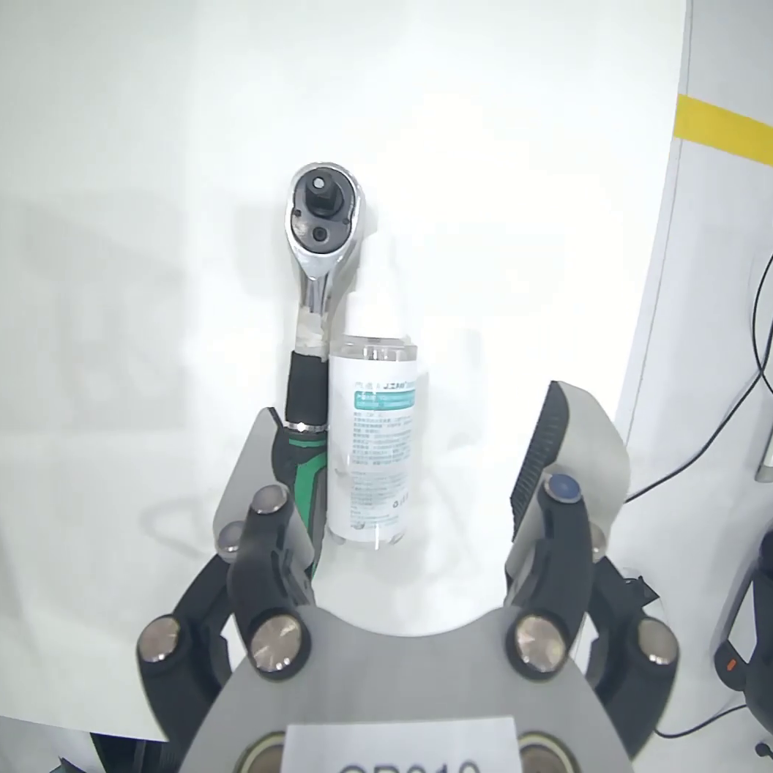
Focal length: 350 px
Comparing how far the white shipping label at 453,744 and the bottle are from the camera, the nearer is the white shipping label.
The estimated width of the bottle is 0.038 m.
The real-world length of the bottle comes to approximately 0.149 m.
